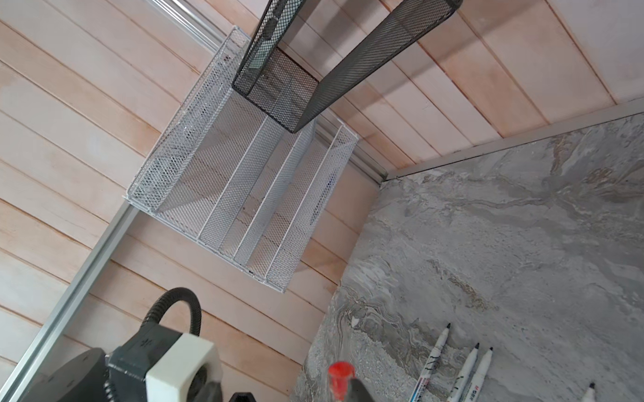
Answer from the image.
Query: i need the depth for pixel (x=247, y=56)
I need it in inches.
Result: Roughly 17.8 inches.
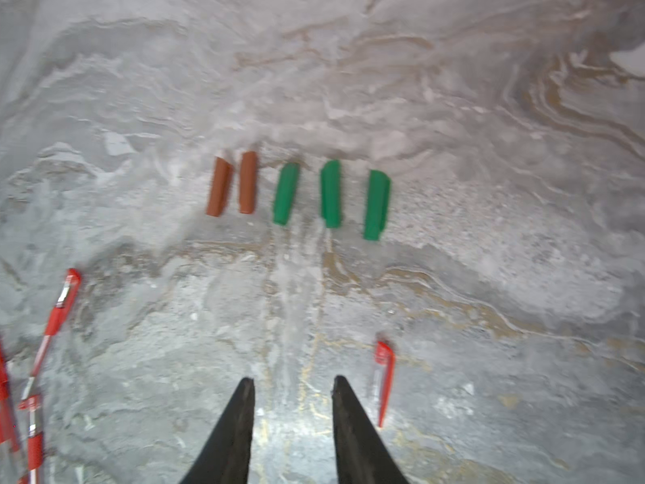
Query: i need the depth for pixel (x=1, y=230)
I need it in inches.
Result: Roughly 10.2 inches.
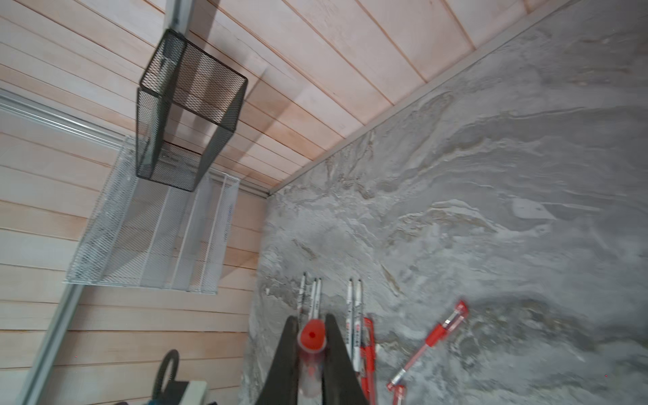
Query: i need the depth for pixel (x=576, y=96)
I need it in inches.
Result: Roughly 9.2 inches.
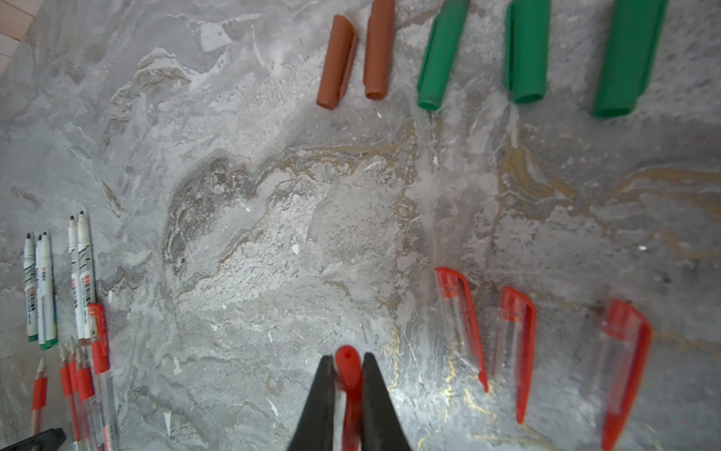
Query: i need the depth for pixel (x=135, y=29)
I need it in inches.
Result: Roughly 9.1 inches.
